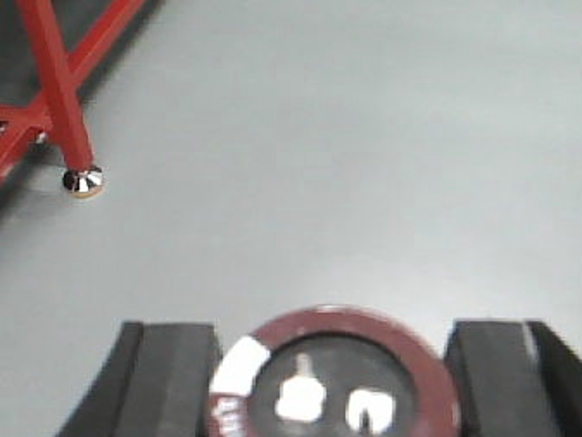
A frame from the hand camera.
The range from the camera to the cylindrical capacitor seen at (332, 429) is 4.3 inches.
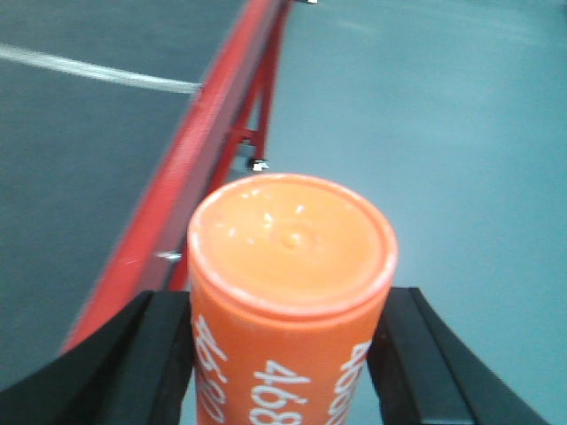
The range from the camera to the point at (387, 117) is 76.5 inches.
